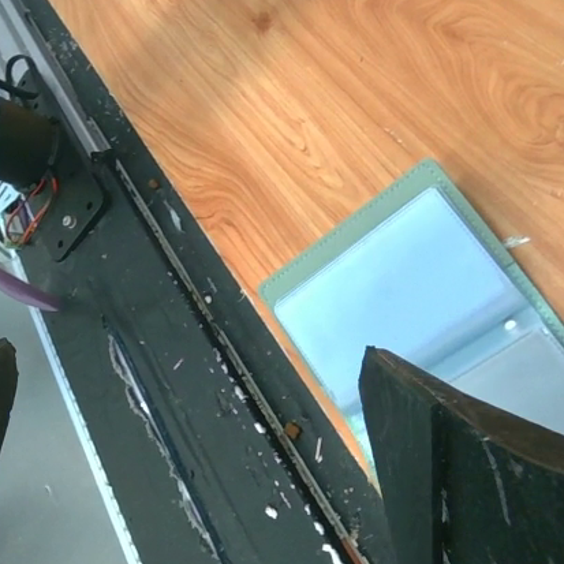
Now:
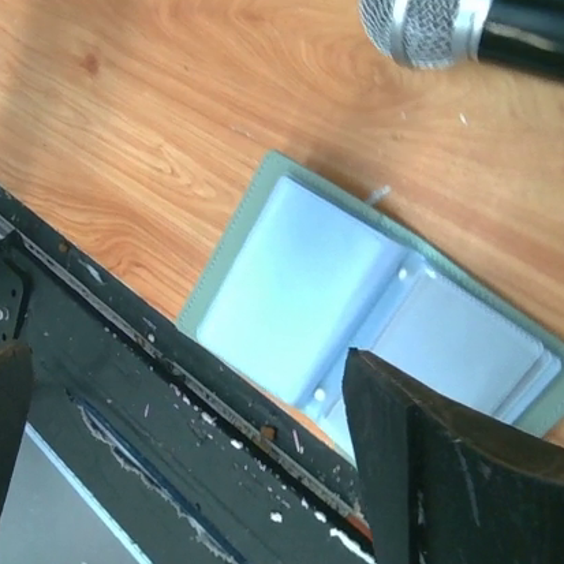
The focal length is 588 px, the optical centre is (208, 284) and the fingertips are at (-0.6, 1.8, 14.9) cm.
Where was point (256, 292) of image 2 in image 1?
[352, 290]
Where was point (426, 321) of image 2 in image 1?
[519, 375]
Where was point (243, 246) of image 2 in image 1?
[357, 242]
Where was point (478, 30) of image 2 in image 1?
out of view
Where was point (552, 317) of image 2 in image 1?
out of view
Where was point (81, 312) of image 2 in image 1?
[150, 248]
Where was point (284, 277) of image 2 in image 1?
[387, 286]
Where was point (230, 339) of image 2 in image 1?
[309, 325]
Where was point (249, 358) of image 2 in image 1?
[322, 349]
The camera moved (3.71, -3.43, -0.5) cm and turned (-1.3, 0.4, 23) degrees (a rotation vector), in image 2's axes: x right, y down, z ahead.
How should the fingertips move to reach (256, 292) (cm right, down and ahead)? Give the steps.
In image 1: (352, 290)
Lens distortion: small
Without the rotation = (352, 290) rotated by (1.3, -0.4, -23) degrees = (336, 221)
Disparity in x = 336 - 256 = 80 px
Pixels from centre = 336 - 208 = 128 px
Depth = (focal length · move right - pixels from centre · move ahead) / disparity = (588 · 3.71 - 128 · (-0.5)) / 80 = (2181.48 - (-64)) / 80 = 2245.48 / 80 = 28.1 cm
Right of the camera = (x - centre x) · depth / focal length = (256 - 208) · 28.1 / 588 = 2.3 cm
Down from the camera = (y - centre y) · depth / focal length = (292 - 284) · 28.1 / 588 = 0.4 cm
Offset = (right, down, depth) - fingertips = (2.3, 0.4, 28.1) - (-0.6, 1.8, 14.9) = (2.9, -1.4, 13.2) cm
Between the fingers? no
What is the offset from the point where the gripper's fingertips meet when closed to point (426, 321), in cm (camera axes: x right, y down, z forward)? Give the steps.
In image 1: (519, 375)
Lens distortion: small
Without the rotation = (519, 375) rotated by (1.3, -0.4, -23) degrees = (522, 234)
Disparity in x = 522 - 426 = 96 px
Pixels from centre = 522 - 208 = 314 px
Depth = (focal length · move right - pixels from centre · move ahead) / disparity = (588 · 3.71 - 314 · (-0.5)) / 96 = (2181.48 - (-157)) / 96 = 2338.48 / 96 = 24.4 cm
Right of the camera = (x - centre x) · depth / focal length = (426 - 208) · 24.4 / 588 = 9.0 cm
Down from the camera = (y - centre y) · depth / focal length = (321 - 284) · 24.4 / 588 = 1.5 cm
Offset = (right, down, depth) - fingertips = (9.0, 1.5, 24.4) - (-0.6, 1.8, 14.9) = (9.6, -0.3, 9.5) cm
Between the fingers? no
